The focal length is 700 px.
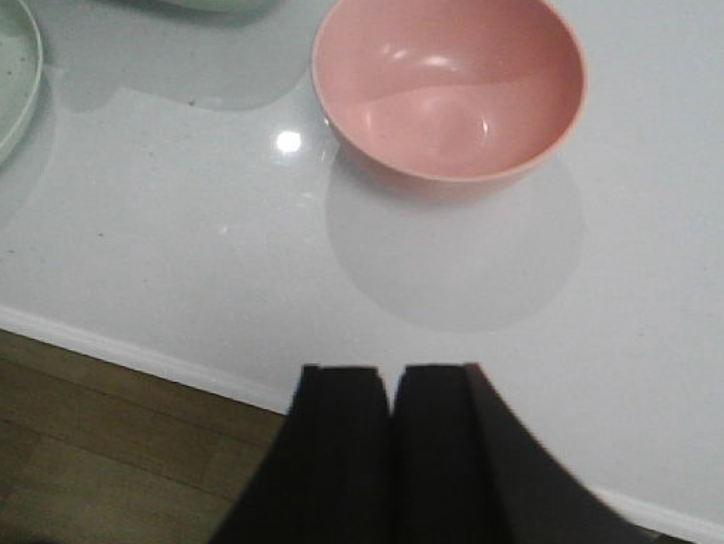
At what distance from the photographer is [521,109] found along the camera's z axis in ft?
1.24

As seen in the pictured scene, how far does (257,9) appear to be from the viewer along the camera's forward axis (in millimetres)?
422

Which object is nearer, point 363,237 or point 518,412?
point 518,412

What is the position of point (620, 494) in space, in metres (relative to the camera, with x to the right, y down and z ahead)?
(0.112, 0.096, 0.314)

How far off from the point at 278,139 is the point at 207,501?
2.580 ft

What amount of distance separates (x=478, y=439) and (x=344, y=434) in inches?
0.67

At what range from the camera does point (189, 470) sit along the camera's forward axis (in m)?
1.05

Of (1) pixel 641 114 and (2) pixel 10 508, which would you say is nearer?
(1) pixel 641 114

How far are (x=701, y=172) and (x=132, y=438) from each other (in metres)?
0.92

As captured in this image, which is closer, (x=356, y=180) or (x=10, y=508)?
(x=356, y=180)

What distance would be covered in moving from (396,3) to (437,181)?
0.368ft

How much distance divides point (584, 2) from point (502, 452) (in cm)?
41.6

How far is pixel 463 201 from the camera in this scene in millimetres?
372

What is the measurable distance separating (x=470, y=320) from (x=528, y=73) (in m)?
0.14

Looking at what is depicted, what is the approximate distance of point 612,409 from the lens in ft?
1.08

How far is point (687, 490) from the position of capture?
0.32 metres

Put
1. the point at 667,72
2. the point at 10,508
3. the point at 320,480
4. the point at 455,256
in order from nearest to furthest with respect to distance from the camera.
the point at 320,480 < the point at 455,256 < the point at 667,72 < the point at 10,508

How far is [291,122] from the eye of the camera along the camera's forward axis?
0.39 meters

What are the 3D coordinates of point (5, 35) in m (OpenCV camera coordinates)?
(-0.202, -0.134, 0.400)

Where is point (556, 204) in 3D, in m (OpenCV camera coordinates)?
(0.104, -0.036, 0.373)

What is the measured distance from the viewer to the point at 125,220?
362 mm

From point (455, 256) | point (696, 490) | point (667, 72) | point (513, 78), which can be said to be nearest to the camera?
point (696, 490)

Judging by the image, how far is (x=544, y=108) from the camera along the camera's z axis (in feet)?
1.22
